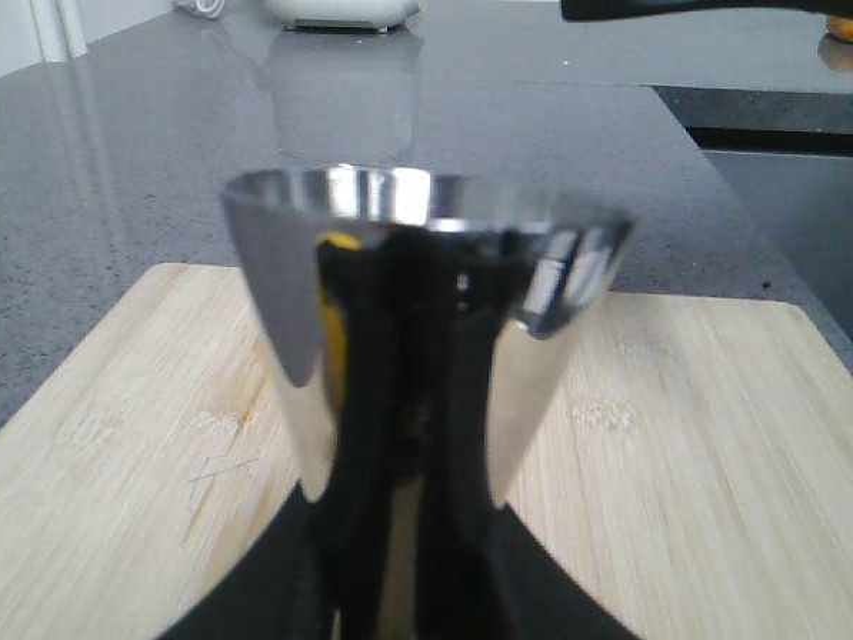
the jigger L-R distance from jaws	right 0.2 cm
